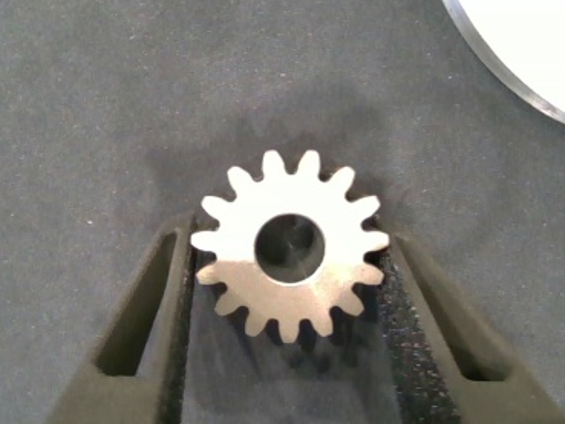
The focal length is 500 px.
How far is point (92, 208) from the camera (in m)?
0.13
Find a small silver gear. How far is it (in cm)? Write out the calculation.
Position in the image: (287, 300)
Edge pixels: (193, 246), (386, 246)
Apparent size = 386 − 193 = 193 px
Physical size ≈ 4.3 cm
Distance from the camera = focal length × physical size / apparent size = 500 × 4.3 / 193 = 11.1 cm
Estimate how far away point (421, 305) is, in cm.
9.1
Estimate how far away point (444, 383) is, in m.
0.08
